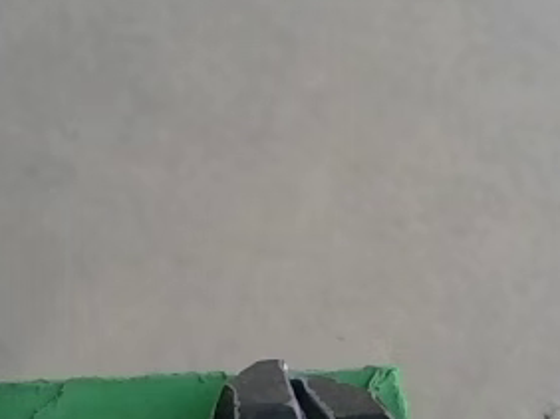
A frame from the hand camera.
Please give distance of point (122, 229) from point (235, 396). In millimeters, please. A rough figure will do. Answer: 45 mm
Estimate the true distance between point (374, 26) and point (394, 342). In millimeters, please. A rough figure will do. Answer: 60 mm
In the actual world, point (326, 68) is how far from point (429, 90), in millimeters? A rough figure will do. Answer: 18 mm
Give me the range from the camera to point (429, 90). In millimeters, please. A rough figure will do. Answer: 132 mm
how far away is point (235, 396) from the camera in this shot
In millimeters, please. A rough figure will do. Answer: 82 mm
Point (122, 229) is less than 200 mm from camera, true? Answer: yep
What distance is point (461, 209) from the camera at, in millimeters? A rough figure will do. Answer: 119 mm
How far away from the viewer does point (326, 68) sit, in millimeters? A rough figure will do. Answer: 136 mm
